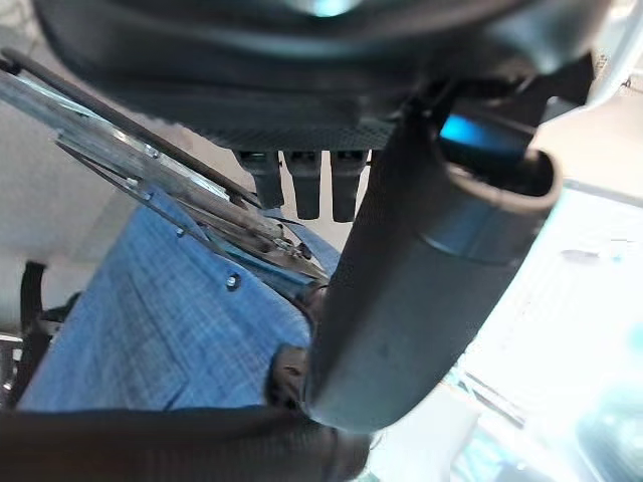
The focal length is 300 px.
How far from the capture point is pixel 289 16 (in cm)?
3.7

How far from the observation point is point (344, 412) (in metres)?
0.07

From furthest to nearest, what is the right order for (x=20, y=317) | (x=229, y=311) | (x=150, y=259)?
1. (x=20, y=317)
2. (x=150, y=259)
3. (x=229, y=311)

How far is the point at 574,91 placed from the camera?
1.89 inches

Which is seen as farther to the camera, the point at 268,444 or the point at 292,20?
the point at 268,444

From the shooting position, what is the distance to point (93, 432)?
0.290 feet

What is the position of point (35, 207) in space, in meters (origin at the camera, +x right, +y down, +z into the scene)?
(-0.598, -0.089, 0.597)

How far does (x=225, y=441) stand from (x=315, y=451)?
0.03 metres

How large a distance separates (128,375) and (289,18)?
12.06 inches

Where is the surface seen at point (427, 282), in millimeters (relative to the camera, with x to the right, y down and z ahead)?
(14, 5, 48)

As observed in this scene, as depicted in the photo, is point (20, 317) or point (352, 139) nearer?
point (352, 139)

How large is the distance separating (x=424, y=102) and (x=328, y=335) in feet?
0.16

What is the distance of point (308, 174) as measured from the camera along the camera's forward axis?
0.434 ft

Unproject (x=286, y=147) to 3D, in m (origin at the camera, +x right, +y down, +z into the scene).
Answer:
(-0.012, -0.025, 0.073)

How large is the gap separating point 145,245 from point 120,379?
137 millimetres

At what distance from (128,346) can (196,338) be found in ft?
0.28

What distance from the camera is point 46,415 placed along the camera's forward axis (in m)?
0.09

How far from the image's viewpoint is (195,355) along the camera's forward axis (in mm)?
231

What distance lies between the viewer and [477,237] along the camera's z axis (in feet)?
0.14

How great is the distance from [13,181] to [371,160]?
76.5 centimetres

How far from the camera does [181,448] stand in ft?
0.29

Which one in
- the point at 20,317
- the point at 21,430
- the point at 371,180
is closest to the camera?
the point at 371,180

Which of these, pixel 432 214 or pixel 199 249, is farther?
pixel 199 249
